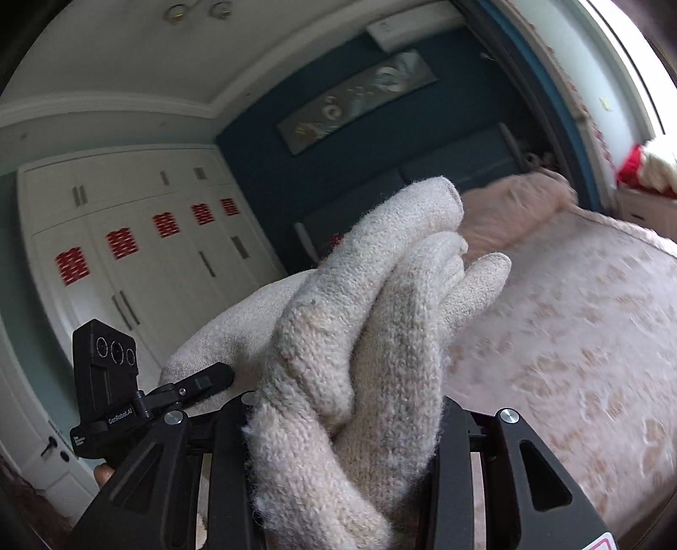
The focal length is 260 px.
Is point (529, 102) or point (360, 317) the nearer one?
point (360, 317)

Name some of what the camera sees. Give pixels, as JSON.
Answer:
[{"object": "knit", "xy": [381, 321]}]

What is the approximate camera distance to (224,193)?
2145 mm

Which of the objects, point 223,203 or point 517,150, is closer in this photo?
point 517,150

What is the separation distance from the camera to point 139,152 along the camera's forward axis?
4.619 feet

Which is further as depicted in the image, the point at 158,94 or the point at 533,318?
the point at 158,94

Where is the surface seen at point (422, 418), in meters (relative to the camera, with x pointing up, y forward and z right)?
(-0.036, 0.062, 0.022)

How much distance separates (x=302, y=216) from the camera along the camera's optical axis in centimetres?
223.5

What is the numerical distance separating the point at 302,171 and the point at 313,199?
0.881 feet

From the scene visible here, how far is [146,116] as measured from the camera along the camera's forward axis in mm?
1238

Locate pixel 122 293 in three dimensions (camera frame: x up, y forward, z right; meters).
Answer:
(-0.050, 1.094, -1.216)

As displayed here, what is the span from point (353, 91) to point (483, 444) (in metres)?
2.359

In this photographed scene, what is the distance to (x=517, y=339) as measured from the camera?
568 mm

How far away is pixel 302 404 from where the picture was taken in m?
0.066

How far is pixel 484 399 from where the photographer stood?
0.475m

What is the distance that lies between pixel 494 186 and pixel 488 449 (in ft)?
5.287

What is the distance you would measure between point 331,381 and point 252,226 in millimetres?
2470

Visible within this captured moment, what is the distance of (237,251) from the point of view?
2043 mm
